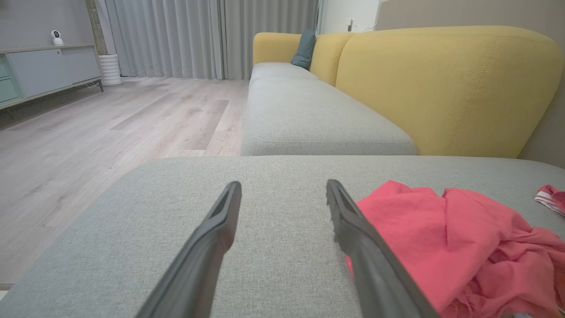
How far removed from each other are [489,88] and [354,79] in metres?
0.785

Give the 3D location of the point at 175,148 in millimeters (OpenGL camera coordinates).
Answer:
(-647, 123, -1292)

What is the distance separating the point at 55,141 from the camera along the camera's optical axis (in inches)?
50.79

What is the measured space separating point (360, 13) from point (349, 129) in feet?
5.846

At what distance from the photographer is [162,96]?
2345 mm

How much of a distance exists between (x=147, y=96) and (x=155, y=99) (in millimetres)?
212

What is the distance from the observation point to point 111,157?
1.159 meters

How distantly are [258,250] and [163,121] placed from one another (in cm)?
176.4

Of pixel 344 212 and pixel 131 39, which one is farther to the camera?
pixel 131 39

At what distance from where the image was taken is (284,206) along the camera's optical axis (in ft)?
1.015

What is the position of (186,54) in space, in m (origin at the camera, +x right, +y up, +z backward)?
(-1.485, 1.777, -3.304)

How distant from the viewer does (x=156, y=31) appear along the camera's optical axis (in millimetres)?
3111

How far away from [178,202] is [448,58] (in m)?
0.812

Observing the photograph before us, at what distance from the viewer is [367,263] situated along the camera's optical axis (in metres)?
0.066

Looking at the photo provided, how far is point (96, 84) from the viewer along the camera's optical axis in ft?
8.654

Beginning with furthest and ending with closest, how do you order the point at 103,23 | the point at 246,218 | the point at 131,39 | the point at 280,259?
the point at 131,39 > the point at 103,23 > the point at 246,218 > the point at 280,259

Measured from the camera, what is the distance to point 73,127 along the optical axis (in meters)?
1.483

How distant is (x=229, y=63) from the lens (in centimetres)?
344.6

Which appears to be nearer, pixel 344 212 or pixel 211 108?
pixel 344 212

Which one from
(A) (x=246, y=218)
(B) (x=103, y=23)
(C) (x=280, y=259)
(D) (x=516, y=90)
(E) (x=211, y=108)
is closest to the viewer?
(C) (x=280, y=259)

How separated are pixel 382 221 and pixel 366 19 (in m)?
2.111

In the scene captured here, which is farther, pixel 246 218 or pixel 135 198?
pixel 135 198

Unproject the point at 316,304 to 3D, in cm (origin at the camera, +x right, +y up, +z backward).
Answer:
(3.2, -12.8, -20.0)
